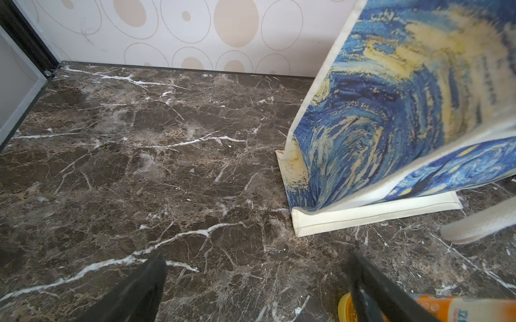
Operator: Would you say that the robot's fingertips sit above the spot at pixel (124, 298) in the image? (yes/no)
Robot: Yes
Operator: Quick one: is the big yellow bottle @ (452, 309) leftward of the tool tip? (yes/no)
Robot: No
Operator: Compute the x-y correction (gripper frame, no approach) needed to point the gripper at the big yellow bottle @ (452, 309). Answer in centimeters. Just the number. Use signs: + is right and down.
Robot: 13.9, 5.7
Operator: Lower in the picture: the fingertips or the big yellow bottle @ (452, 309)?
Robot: The big yellow bottle @ (452, 309)
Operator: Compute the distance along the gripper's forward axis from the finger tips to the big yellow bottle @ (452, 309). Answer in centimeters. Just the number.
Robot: 0.7
